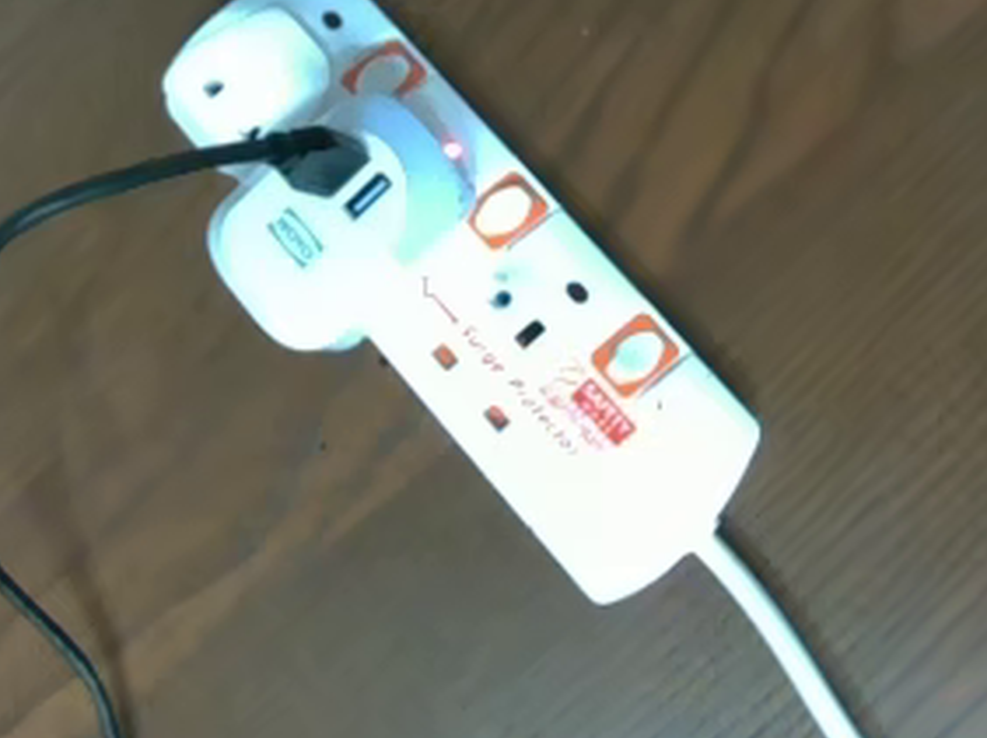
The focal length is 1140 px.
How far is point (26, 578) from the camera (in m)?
0.37
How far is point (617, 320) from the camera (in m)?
0.32
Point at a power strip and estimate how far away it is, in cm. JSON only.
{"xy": [439, 264], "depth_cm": 32.3}
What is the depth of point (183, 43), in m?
0.38
